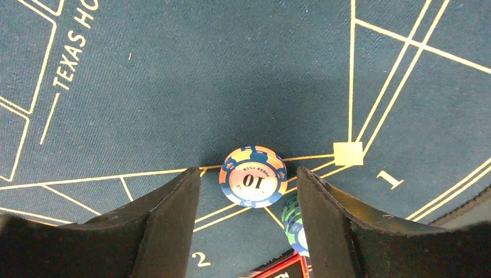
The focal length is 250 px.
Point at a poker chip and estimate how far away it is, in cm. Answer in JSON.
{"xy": [253, 171], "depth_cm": 14.2}
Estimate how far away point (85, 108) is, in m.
0.141
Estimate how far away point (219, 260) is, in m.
0.200
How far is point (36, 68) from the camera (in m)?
0.132
